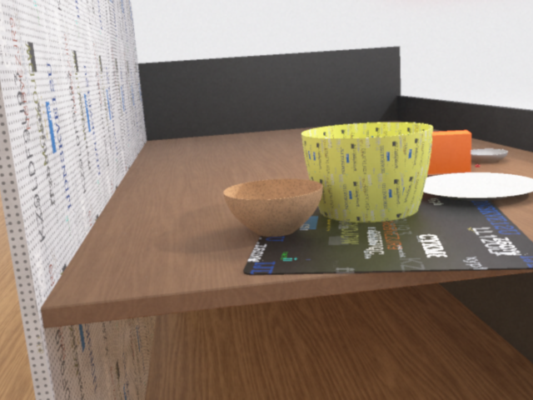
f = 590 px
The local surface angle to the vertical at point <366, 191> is 13°.
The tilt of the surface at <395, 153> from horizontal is 85°.
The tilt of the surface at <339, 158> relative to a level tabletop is 85°.
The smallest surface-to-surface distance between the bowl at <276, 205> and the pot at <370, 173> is 1.3 centimetres.
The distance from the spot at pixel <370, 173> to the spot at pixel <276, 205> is 17.6 centimetres.
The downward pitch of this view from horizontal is 13°.
